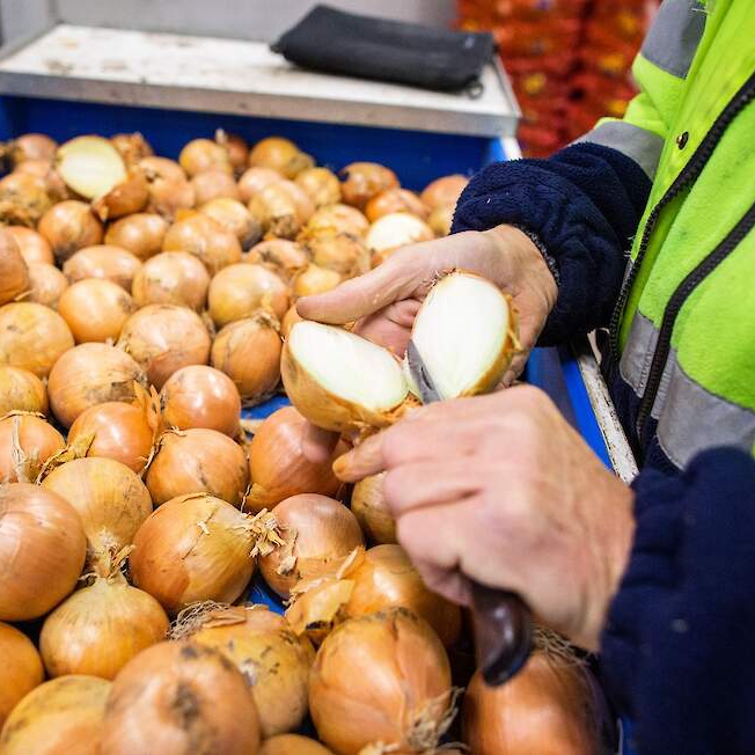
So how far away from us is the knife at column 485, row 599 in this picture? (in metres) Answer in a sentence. Measured from the camera, the knife at column 485, row 599 is 0.471m away.
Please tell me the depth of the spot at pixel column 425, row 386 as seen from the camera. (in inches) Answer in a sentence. From the viewpoint of this photo, the spot at pixel column 425, row 386 is 25.4in away.
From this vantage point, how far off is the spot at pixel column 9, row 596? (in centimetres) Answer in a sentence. The estimated depth of the spot at pixel column 9, row 596 from the camera is 59.6cm.
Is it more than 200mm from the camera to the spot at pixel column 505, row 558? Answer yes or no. Yes.
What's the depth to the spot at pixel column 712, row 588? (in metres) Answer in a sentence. Along the camera's viewing axis, the spot at pixel column 712, row 588 is 0.429m out.
